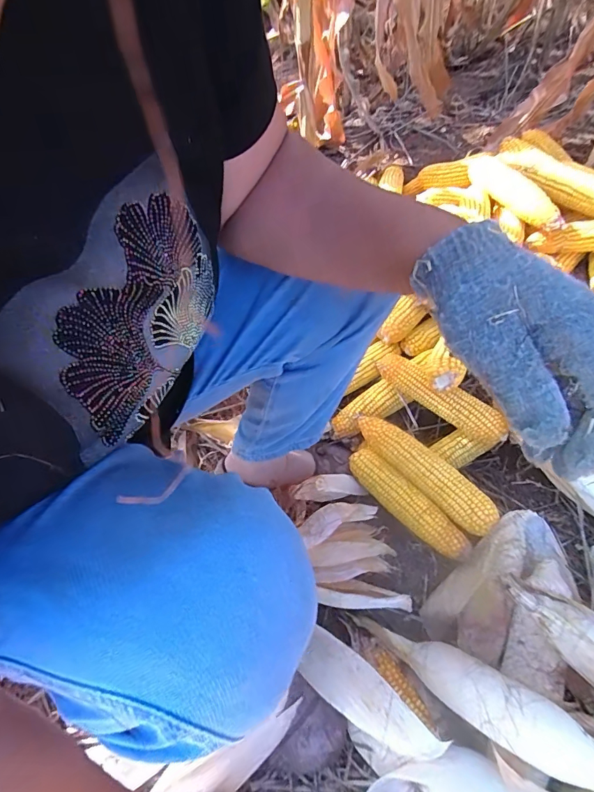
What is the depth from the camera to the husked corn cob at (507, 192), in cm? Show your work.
Edge pixels: (468, 159), (557, 224)
Actual size across the line of sight ≈ 21.2 cm
Size in pixels = √((557 − 468)² + (224 − 159)²) = 110 px
Focal length ≈ 410 px
Depth = focal length × actual size / size in pixels = 410 × 21.2 / 110 = 79.0 cm
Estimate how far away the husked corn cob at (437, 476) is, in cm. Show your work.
Edge pixels: (363, 417), (491, 529)
Actual size across the line of sight ≈ 25.8 cm
Size in pixels = √((491 − 363)² + (529 − 417)²) = 170 px
Depth = focal length × actual size / size in pixels = 410 × 25.8 / 170 = 62.2 cm
